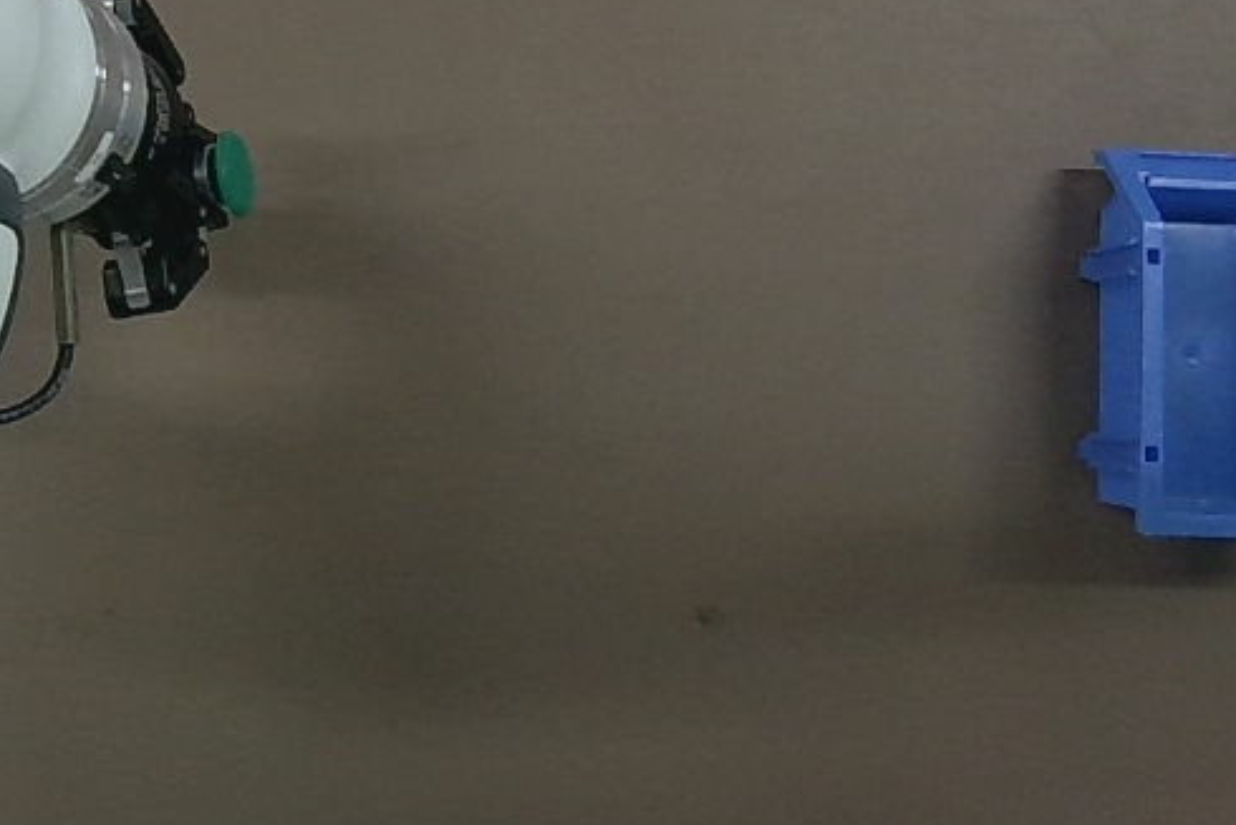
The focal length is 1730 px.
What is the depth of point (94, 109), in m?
0.560
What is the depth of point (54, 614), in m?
0.838
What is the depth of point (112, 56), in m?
0.575
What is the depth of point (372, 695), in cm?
83.7
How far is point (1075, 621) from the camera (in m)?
0.840
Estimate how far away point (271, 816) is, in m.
0.831
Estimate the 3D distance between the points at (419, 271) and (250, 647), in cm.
20.0
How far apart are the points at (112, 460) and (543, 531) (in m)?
0.213
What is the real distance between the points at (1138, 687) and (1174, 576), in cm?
5.7
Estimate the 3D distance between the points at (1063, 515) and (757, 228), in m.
0.204
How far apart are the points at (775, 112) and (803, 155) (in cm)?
2.5
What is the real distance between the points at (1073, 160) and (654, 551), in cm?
28.3
